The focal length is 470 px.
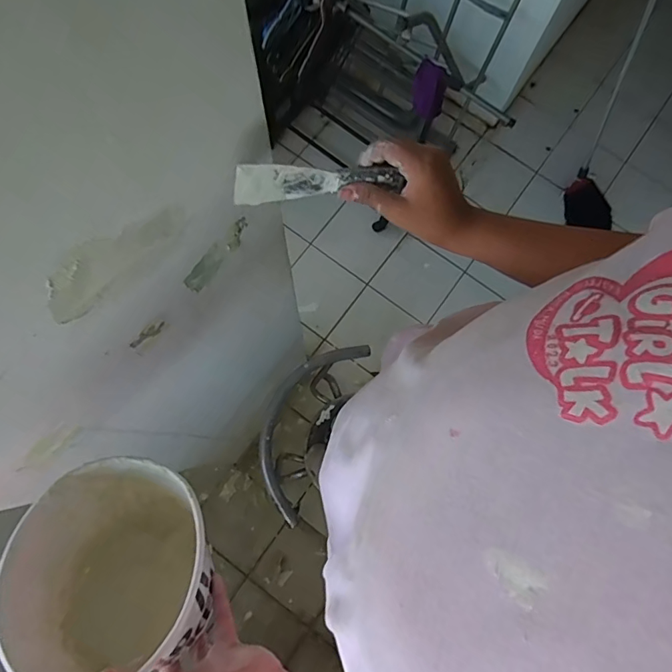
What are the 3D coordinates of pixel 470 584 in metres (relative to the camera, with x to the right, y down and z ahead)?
(0.050, 0.092, 0.174)

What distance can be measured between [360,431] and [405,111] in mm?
2188

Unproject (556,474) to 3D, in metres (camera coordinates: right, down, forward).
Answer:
(0.080, 0.050, 0.171)

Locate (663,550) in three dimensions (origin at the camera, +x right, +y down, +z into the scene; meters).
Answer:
(0.098, 0.065, 0.141)

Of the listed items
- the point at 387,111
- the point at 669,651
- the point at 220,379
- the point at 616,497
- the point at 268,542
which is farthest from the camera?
the point at 387,111

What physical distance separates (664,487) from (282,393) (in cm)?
107.6

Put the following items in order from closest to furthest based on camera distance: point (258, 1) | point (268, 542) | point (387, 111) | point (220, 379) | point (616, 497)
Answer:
1. point (616, 497)
2. point (220, 379)
3. point (258, 1)
4. point (268, 542)
5. point (387, 111)

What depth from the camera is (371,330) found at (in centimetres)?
197.5

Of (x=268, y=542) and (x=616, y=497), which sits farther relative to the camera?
(x=268, y=542)

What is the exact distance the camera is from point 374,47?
1.834m

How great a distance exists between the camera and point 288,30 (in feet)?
4.991

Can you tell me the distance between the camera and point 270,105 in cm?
204.1

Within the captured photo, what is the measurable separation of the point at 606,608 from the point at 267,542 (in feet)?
6.151

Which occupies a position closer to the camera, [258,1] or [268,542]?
[258,1]

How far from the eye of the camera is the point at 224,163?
46.8 centimetres

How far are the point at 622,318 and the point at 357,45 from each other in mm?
2004

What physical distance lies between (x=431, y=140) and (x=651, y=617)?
7.989 ft

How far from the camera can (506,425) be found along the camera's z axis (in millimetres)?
189

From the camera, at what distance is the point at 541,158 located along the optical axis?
2510 mm

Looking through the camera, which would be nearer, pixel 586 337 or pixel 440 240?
pixel 586 337

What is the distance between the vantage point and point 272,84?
1.947 m

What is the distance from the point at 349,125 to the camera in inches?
85.25

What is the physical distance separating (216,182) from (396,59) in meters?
1.733
